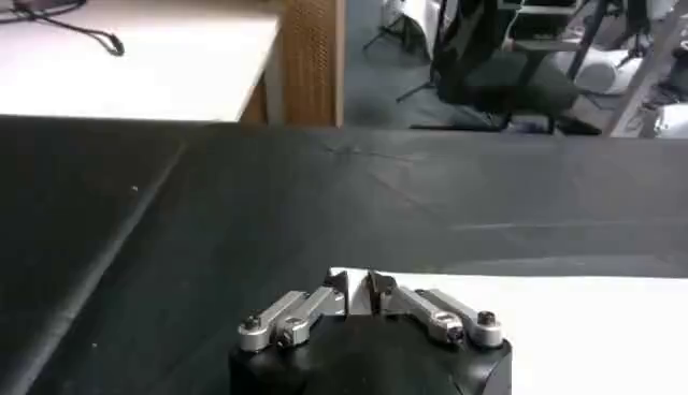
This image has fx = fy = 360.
pixel column 657, row 175 distance to camera: 336 millimeters
straight-line distance pixel column 320, row 279 to pixel column 657, row 175: 339 millimeters
estimated depth of pixel column 591, row 279: 241 millimeters
pixel column 429, row 207 depth: 294 millimeters
distance camera to pixel column 646, row 211: 296 millimeters
